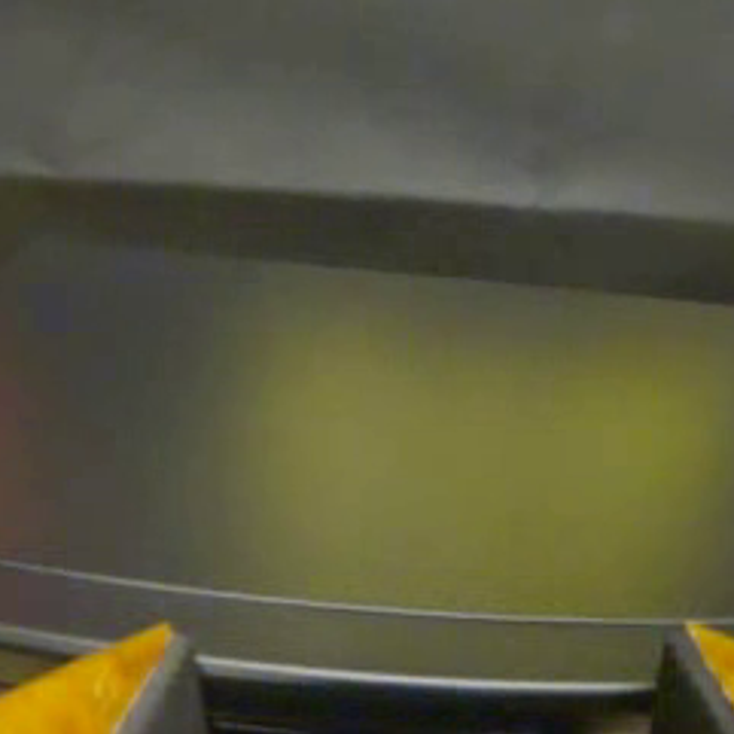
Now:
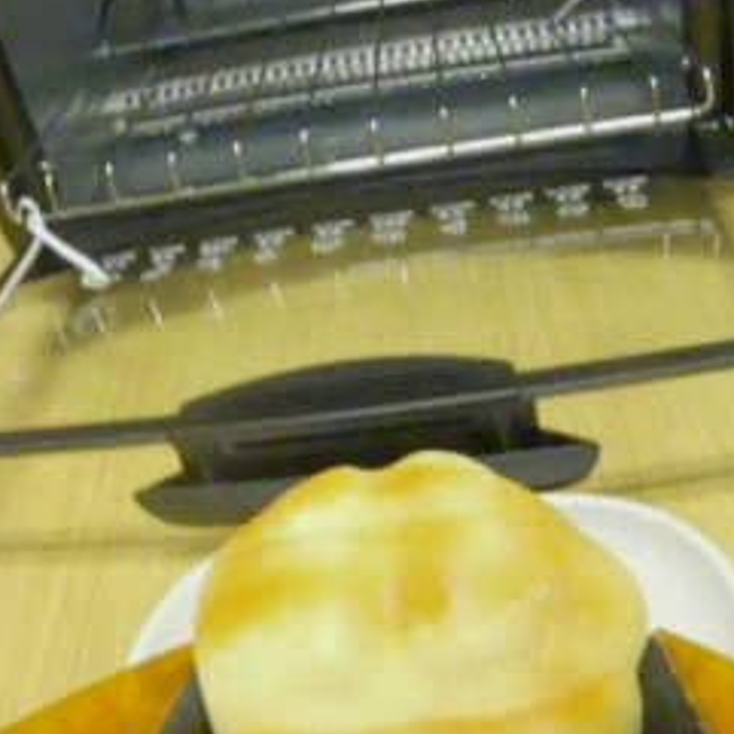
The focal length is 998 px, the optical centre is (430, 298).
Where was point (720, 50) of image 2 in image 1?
out of view
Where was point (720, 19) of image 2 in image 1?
out of view
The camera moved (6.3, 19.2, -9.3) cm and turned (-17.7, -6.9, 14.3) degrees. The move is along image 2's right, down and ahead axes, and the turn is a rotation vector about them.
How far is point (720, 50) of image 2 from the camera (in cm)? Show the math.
Same point in image 1: out of view, so can't triangulate
Depth by eye ≈ 30.7 cm
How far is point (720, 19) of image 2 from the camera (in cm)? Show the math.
Same point in image 1: out of view, so can't triangulate
Depth by eye ≈ 30.1 cm
